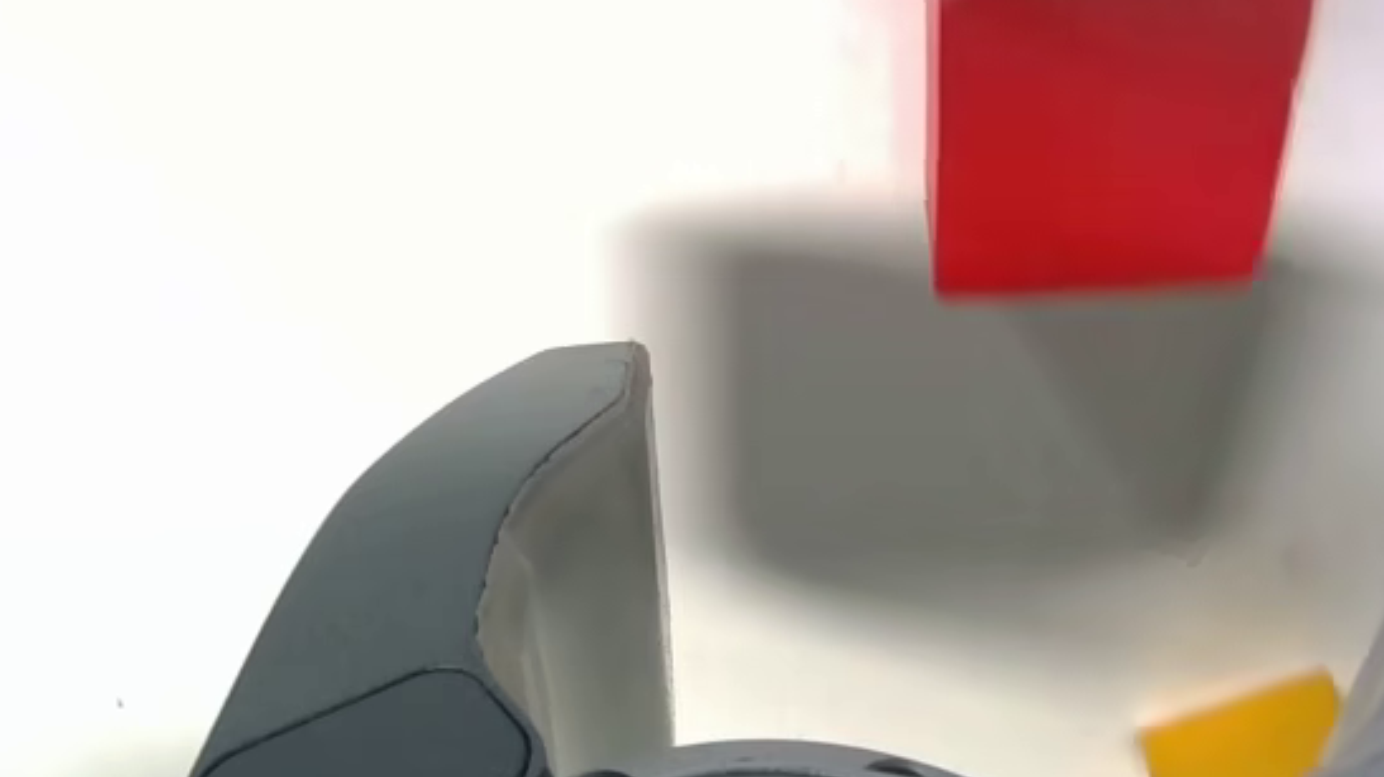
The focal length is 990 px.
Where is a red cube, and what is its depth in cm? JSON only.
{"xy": [1119, 105], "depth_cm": 11.5}
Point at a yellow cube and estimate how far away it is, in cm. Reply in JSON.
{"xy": [1243, 740], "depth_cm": 21.3}
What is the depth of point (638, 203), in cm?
17.6
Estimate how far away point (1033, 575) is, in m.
0.205
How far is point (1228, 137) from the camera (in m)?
0.115
